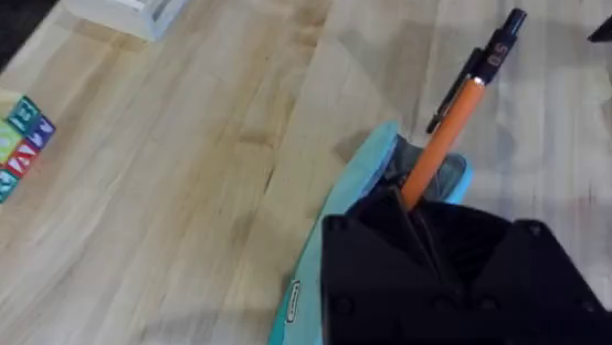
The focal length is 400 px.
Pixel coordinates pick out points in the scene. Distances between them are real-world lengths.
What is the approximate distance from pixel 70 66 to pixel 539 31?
1.907 ft

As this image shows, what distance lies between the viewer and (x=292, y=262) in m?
0.379

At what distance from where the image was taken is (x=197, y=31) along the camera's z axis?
0.490 m

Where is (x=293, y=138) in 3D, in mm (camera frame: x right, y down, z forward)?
(-14, -36, 435)

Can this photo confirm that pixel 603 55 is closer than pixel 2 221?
No

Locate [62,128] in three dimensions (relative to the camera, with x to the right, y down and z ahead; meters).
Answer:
(-0.254, -0.045, 0.425)

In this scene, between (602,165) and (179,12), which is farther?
(179,12)

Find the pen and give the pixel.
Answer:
(450, 122)

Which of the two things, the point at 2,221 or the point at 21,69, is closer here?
the point at 2,221

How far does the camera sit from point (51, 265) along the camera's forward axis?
36.6cm

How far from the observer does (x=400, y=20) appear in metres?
0.518

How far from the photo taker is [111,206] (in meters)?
0.392

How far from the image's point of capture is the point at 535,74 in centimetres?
49.4

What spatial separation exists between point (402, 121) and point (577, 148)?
0.201 metres

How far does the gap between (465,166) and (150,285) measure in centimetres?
29.1

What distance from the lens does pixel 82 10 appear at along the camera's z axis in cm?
47.5

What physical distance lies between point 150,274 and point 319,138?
0.700 feet

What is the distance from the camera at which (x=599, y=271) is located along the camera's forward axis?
394 mm
